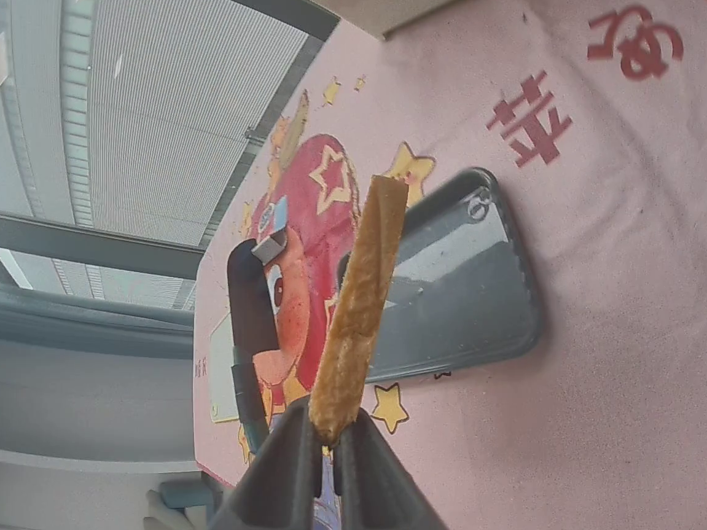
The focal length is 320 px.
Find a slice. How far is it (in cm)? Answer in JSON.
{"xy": [336, 396], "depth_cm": 7.6}
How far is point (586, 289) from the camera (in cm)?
12.2
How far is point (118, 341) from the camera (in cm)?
225.4
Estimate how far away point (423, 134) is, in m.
0.233
